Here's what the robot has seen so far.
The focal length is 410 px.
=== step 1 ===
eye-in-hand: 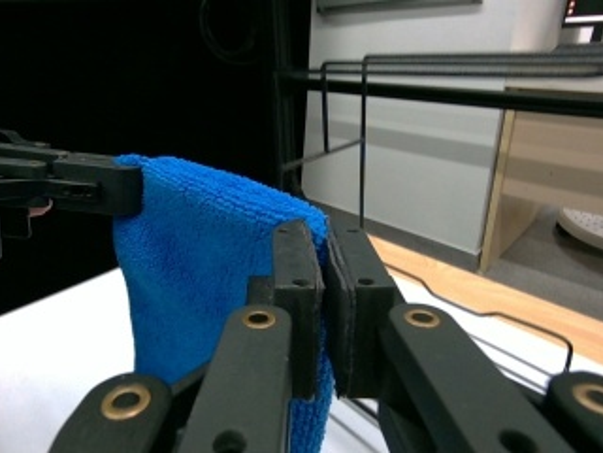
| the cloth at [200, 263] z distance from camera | 0.17m |
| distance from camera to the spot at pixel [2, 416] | 0.34m |
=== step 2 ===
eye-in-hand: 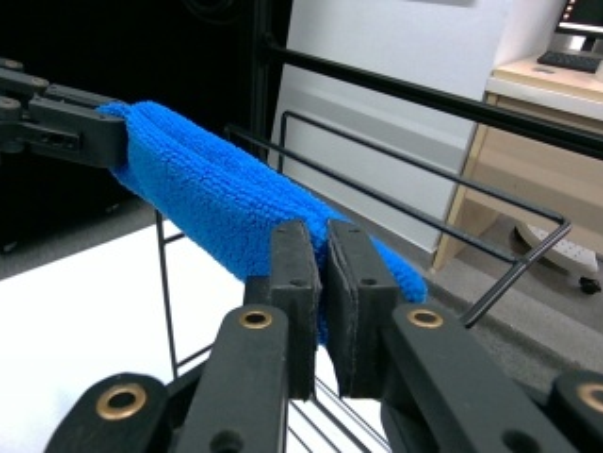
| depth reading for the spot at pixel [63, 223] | 1.55m |
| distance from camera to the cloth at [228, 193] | 0.13m |
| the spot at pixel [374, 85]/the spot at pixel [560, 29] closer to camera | the spot at pixel [374, 85] |
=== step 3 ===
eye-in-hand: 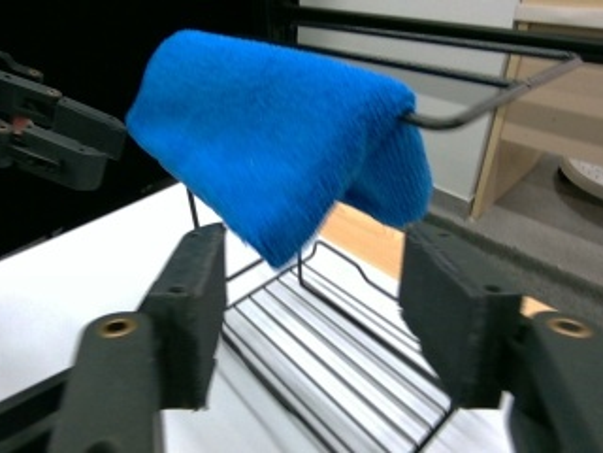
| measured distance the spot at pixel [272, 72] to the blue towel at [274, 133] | 0.03m |
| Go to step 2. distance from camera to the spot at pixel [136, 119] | 0.17m |
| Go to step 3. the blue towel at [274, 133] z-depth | 0.15m |
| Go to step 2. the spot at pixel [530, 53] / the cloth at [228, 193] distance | 1.56m |
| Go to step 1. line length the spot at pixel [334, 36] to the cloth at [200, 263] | 1.64m |
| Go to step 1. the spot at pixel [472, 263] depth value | 1.58m |
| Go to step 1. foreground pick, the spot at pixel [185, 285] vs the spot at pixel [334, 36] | the spot at pixel [185, 285] |
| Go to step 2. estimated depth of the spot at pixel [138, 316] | 0.46m |
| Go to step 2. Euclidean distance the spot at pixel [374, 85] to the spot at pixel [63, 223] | 1.26m |
